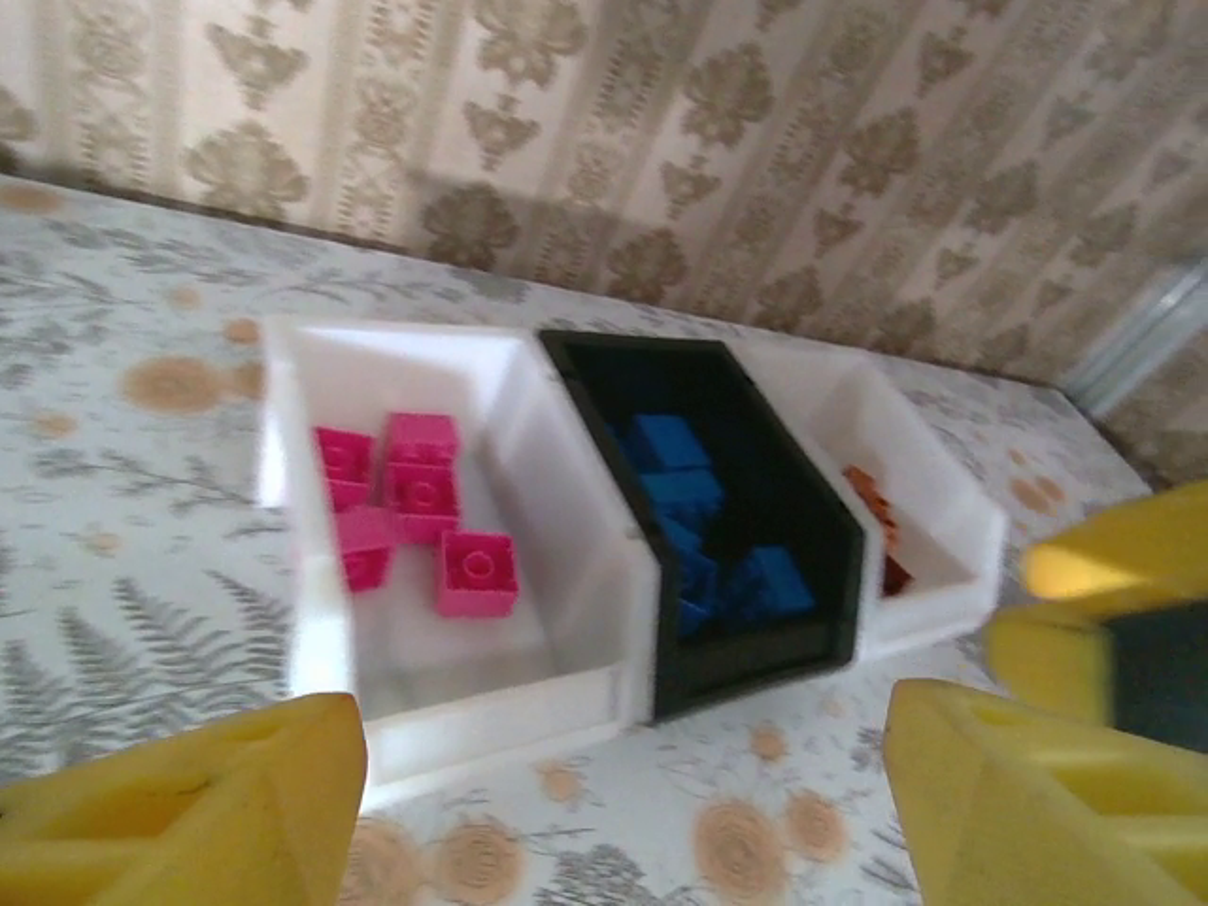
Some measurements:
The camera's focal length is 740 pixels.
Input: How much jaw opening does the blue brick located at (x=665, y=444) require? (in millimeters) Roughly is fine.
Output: 39 mm.
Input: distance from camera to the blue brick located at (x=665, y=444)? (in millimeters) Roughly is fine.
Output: 404 mm.
